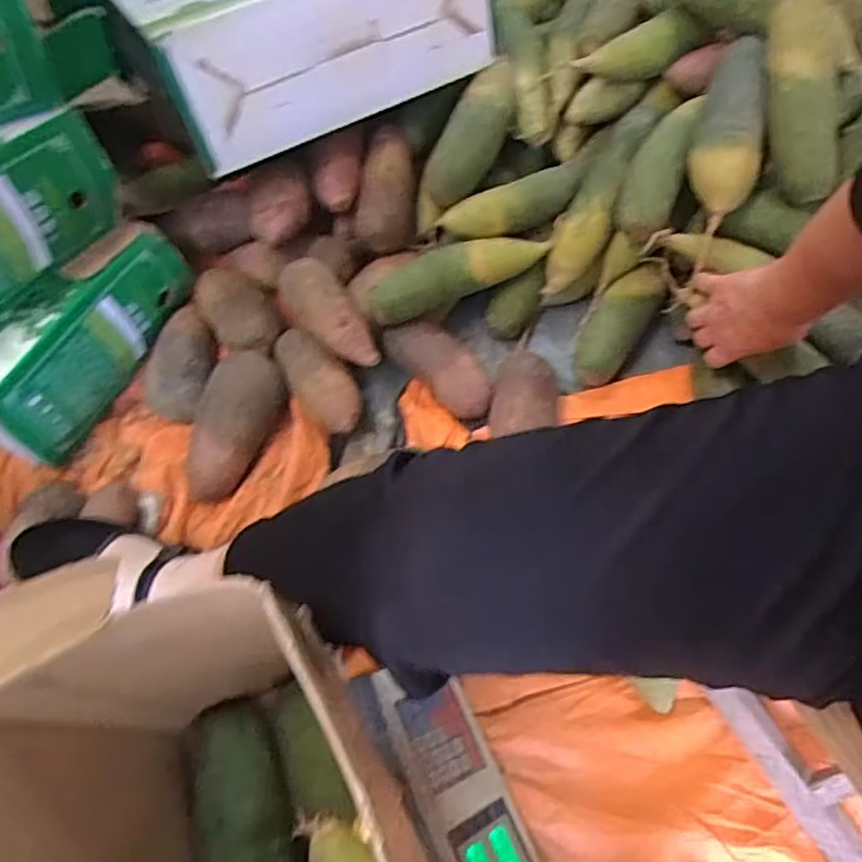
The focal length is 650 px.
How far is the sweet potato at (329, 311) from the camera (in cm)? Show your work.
Opposite edges: (289, 263), (371, 366)
Physical size ≈ 14.2 cm
Size in the image = √((371 − 289)² + (366 − 263)²) = 132 px
Distance = focal length × physical size ÷ size in the image = 650 × 14.2 ÷ 132 = 69.9 cm
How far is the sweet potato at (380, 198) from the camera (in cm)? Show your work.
Opposite edges: (385, 125), (383, 255)
Physical size ≈ 15.0 cm
Size in the image = √((385 − 383)² + (255 − 125)²) = 130 px
Distance = focal length × physical size ÷ size in the image = 650 × 15.0 ÷ 130 = 75.0 cm
